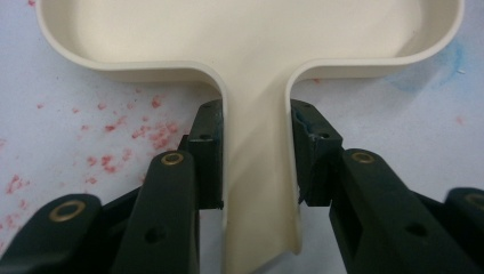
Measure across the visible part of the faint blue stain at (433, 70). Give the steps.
Actual span ≈ 3.7 cm
Opposite edges: (399, 89), (464, 54)
Span in the image = √((464 - 399)² + (89 - 54)²) = 74 px
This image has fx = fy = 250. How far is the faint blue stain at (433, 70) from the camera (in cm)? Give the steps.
Depth = focal length · actual span / span in the image = 250 · 3.7 / 74 = 12.5 cm
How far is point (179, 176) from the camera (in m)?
0.062
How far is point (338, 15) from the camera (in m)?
0.110
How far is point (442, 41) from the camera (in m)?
0.090
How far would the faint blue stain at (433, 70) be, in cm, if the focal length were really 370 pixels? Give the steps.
Depth = focal length · actual span / span in the image = 370 · 3.7 / 74 = 18.5 cm
